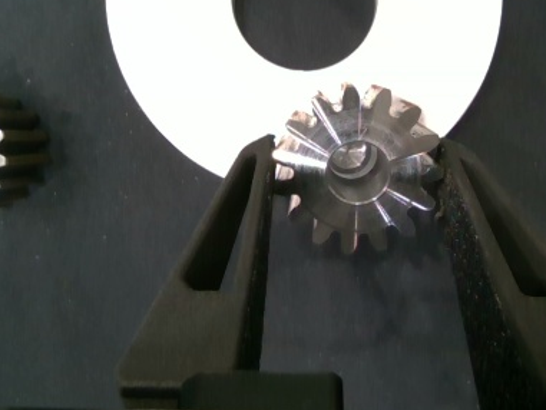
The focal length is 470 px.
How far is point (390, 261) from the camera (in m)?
0.18
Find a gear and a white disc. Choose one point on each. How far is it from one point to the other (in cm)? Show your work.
Gear: at (351, 158), depth: about 11.3 cm
White disc: at (218, 96), depth: about 16.2 cm
Gap in the image plane: about 4.8 cm
Depth gap = 16.2 - 11.3 = 4.9 cm
Distance = sqrt(gap in the image plane^2 + depth gap^2) = sqrt(4.8^2 + 4.9^2) = 6.9 cm
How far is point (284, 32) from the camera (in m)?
0.17
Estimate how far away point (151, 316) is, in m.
0.07
